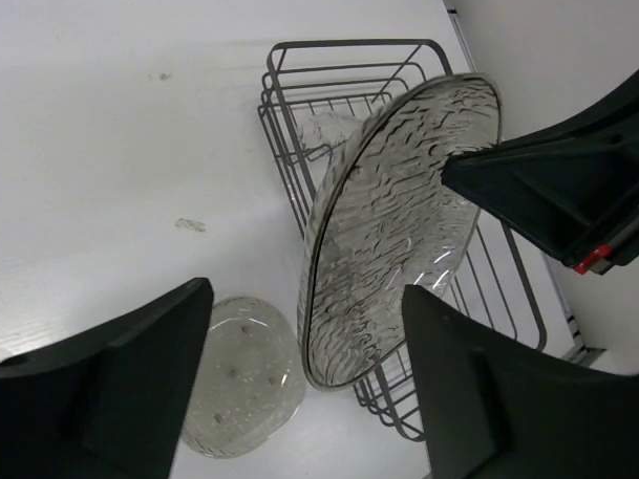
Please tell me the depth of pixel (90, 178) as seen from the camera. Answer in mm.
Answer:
395
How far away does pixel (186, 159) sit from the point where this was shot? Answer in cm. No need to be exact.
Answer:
44
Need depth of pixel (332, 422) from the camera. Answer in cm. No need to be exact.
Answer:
46
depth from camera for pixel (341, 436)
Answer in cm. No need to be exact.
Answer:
46
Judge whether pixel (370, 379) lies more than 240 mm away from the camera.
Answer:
Yes.
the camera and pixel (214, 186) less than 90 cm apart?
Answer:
Yes.
